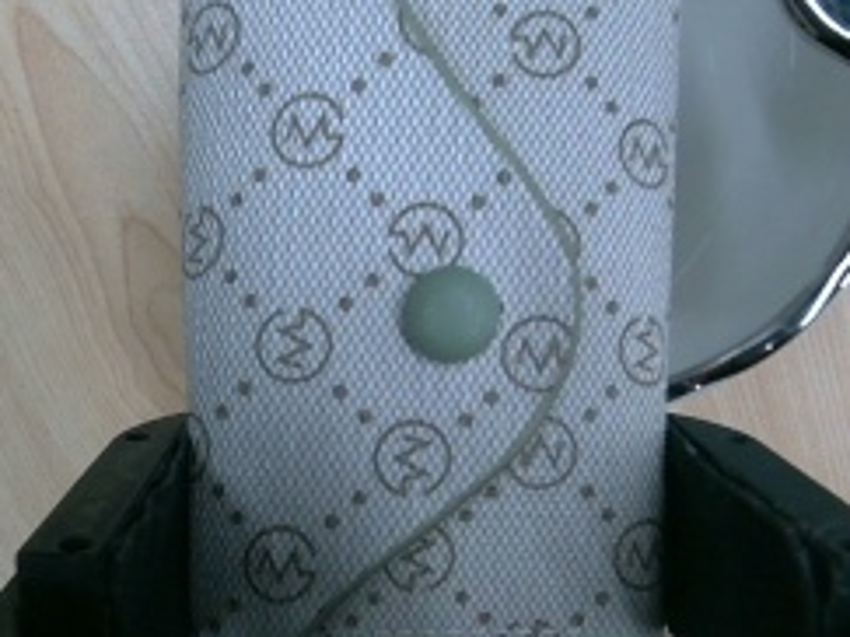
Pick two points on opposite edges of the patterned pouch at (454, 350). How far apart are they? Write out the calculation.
True size ≈ 5.5 cm
Endpoints: (190, 350), (662, 350)
Apparent size = 662 - 190 = 472 px
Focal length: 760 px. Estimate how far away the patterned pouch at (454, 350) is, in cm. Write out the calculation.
Depth = focal length × true size / apparent size = 760 × 5.5 / 472 = 8.9 cm
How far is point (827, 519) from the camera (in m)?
0.071
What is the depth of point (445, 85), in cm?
8.3
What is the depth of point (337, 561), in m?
0.087
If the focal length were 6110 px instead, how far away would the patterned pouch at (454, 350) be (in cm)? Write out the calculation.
Depth = focal length × true size / apparent size = 6110 × 5.5 / 472 = 71.2 cm
